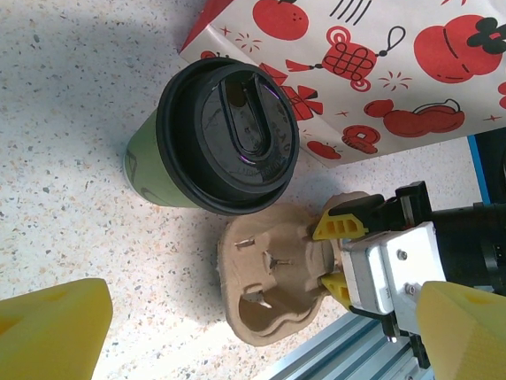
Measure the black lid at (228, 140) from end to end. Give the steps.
Real size ≈ 8.5 cm
Edge pixels: (208, 59), (247, 213)
Size in pixels = √((247 − 208)² + (213 − 59)²) = 159 px
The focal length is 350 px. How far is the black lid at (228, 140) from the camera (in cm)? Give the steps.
Distance = focal length × real size / size in pixels = 350 × 8.5 / 159 = 18.7 cm
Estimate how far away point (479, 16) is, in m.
0.193
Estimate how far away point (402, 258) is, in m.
0.199
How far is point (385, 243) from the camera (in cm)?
19.8
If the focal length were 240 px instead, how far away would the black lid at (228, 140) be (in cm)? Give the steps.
Distance = focal length × real size / size in pixels = 240 × 8.5 / 159 = 12.8 cm
